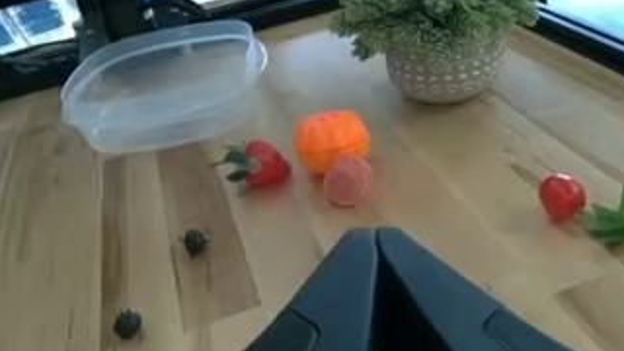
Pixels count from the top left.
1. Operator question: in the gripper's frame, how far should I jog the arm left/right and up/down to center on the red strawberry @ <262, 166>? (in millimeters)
52 millimeters to the left; 113 millimeters down
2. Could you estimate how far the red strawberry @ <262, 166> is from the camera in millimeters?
444 millimeters
